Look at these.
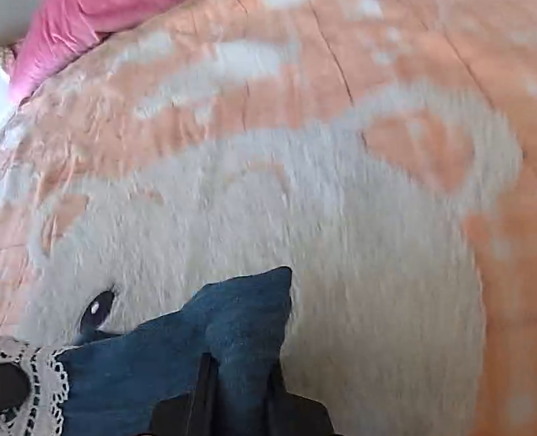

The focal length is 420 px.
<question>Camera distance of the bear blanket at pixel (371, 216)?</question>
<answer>About 181 mm.</answer>
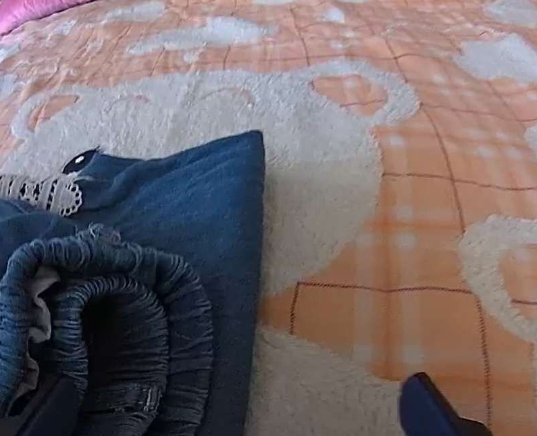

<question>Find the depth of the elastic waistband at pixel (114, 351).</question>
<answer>About 126 mm.</answer>
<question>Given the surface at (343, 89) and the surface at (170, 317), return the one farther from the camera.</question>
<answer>The surface at (343, 89).</answer>
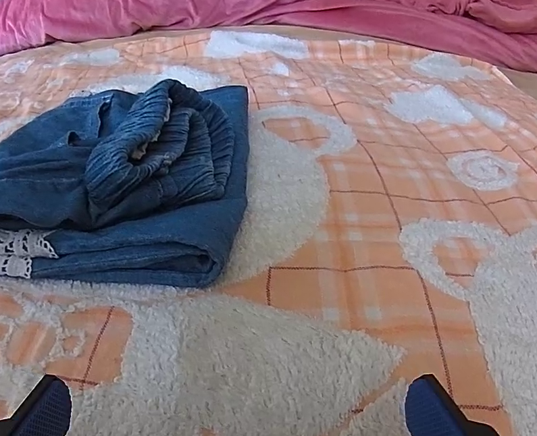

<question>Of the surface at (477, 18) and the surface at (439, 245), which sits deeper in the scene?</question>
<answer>The surface at (477, 18).</answer>
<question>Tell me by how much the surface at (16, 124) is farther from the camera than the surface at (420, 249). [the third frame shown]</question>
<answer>About 170 mm.</answer>
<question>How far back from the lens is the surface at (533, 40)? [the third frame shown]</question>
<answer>About 647 mm.</answer>
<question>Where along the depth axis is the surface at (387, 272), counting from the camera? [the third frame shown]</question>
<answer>About 204 mm.</answer>
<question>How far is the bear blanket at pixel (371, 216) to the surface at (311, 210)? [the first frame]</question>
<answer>About 32 mm.</answer>
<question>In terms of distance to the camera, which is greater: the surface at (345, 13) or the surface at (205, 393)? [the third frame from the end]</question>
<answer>The surface at (345, 13).</answer>
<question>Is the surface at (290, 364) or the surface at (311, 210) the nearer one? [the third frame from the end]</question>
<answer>The surface at (290, 364).</answer>
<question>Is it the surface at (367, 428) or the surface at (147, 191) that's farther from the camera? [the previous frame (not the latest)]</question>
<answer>The surface at (147, 191).</answer>
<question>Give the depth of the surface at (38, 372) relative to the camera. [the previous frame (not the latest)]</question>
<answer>About 101 mm.</answer>
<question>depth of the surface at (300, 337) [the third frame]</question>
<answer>About 172 mm.</answer>
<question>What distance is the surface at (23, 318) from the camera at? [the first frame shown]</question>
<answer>About 266 mm.</answer>
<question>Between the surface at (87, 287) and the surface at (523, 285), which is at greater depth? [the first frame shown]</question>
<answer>The surface at (87, 287).</answer>
